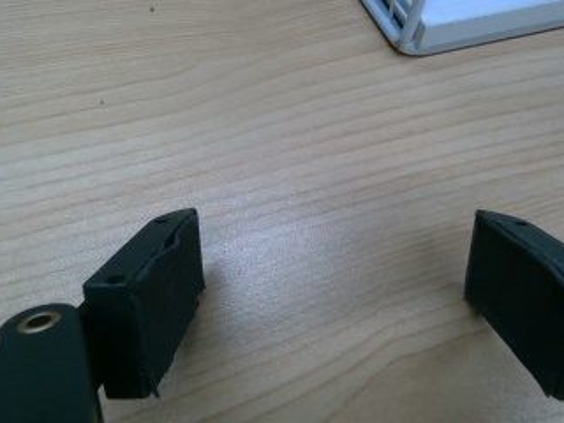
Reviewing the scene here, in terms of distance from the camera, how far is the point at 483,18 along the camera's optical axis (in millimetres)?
139

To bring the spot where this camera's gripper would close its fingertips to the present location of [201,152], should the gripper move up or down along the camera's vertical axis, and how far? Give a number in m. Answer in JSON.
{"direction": "up", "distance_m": 0.027}

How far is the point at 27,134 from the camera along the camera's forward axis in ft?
0.442

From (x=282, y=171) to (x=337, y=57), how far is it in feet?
0.192

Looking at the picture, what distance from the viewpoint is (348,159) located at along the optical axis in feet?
0.412

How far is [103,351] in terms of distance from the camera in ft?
0.215

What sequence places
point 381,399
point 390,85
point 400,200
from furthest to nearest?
1. point 390,85
2. point 400,200
3. point 381,399

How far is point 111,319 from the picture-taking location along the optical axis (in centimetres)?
6.4

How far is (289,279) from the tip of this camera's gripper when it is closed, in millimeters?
18

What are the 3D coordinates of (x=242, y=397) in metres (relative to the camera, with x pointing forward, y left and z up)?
(0.092, 0.009, -0.045)

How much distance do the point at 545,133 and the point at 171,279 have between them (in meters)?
0.131

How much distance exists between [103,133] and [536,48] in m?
0.170

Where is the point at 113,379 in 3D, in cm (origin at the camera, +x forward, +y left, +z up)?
(6.7, 2.9, -2.9)

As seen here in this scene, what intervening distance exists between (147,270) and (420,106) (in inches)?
4.39

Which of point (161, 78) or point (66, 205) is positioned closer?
point (66, 205)

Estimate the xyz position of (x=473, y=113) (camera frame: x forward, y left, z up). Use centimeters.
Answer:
(13.4, -6.9, 3.5)

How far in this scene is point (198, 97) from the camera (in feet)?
0.463

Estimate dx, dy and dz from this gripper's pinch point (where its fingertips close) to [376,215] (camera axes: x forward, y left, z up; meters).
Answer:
(0.002, -0.014, 0.006)

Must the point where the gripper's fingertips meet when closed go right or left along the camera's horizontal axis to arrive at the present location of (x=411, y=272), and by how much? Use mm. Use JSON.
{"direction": "right", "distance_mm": 22}

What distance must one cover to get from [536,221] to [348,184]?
0.191 ft

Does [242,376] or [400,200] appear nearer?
[242,376]

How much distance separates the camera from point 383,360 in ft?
0.312

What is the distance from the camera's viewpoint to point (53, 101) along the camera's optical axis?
14.2cm

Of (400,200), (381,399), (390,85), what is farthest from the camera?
(390,85)

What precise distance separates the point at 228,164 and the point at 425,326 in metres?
0.077

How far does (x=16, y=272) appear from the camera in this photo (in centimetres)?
11.0
